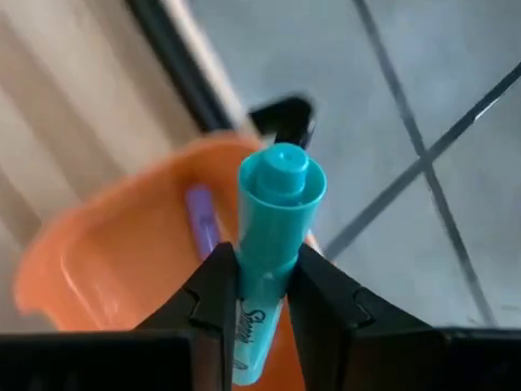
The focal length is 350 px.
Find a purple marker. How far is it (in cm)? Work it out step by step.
Location: (200, 215)
Edge pixels: (191, 224), (216, 218)
Span in the image = sqrt((216 - 191)^2 + (224 - 218)^2) = 26 px
True span: about 1.8 cm
Depth = focal length * true span / span in the image = 350 * 1.8 / 26 = 24.2 cm
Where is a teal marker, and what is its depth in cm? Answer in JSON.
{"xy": [269, 235], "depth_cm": 7.7}
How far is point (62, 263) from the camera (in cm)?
22.2
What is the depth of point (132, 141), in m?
0.24
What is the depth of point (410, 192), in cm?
173.7
